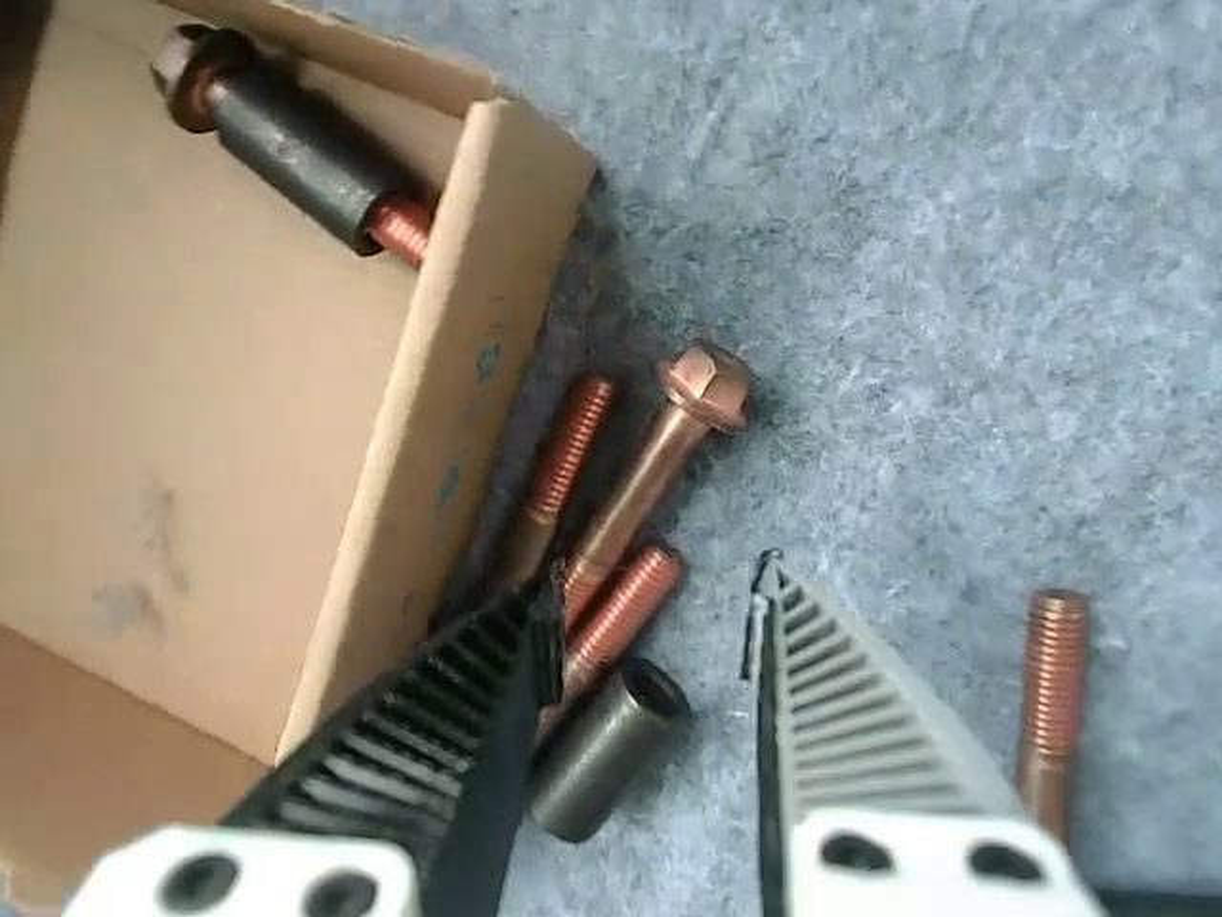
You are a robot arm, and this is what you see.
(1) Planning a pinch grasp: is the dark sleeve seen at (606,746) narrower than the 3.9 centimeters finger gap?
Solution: Yes
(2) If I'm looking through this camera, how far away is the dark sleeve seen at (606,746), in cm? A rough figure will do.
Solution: 16 centimeters
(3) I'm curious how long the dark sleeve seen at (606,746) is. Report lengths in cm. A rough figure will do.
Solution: 4 centimeters
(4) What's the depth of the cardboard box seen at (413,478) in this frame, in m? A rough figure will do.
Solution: 0.13 meters
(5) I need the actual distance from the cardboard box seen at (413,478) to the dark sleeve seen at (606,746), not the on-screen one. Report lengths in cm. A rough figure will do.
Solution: 7 centimeters
